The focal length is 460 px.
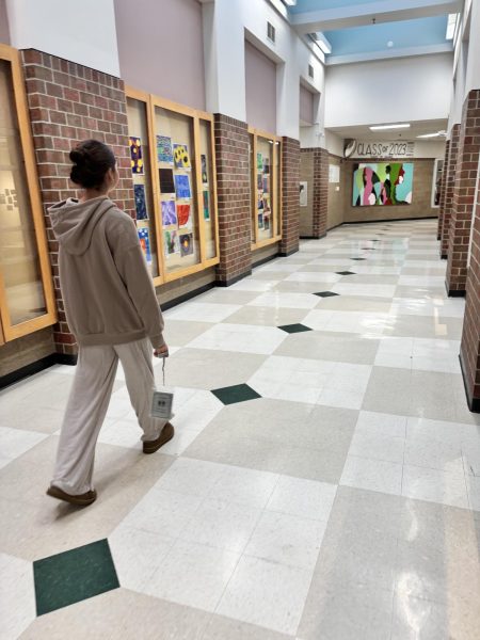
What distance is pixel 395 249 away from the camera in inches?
348

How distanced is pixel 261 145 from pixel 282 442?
19.1 feet

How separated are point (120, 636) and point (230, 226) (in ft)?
16.4

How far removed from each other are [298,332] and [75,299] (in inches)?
95.9

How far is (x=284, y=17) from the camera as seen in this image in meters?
7.06

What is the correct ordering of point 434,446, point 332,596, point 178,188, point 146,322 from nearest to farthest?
1. point 332,596
2. point 146,322
3. point 434,446
4. point 178,188

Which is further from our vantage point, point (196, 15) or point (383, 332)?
point (196, 15)

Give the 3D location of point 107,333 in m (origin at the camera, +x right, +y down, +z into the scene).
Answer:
(-0.49, 0.05, 1.69)

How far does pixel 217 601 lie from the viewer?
4.33ft

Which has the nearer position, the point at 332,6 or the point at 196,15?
the point at 196,15

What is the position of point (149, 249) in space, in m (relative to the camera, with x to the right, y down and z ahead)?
(-0.86, -0.68, 4.39)

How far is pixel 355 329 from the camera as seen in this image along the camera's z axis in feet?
12.7

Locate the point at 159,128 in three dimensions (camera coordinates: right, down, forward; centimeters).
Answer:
(-76, -181, 434)

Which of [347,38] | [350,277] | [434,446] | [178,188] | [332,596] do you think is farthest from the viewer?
[347,38]

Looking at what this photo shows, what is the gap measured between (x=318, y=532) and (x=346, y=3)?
312 inches

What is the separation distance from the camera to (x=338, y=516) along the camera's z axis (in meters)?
1.65

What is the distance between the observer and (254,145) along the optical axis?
6.54m

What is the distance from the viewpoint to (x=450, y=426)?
226 cm

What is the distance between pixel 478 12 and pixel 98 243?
4286 millimetres

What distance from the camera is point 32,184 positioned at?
2848 mm

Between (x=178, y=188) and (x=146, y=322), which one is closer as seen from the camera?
(x=146, y=322)

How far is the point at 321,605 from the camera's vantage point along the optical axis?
1296 mm

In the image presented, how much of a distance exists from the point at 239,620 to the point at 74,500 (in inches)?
30.7
